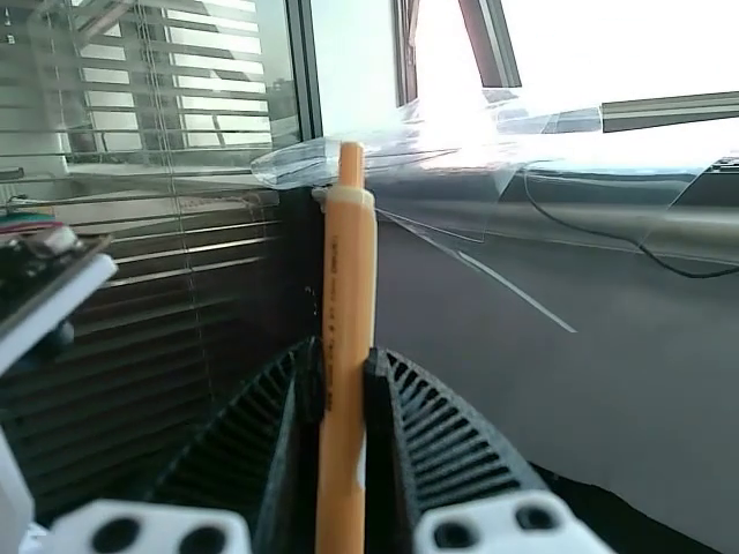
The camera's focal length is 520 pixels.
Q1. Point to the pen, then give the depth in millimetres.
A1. [348, 266], 130 millimeters

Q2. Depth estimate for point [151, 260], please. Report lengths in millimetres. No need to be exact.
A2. 592 millimeters

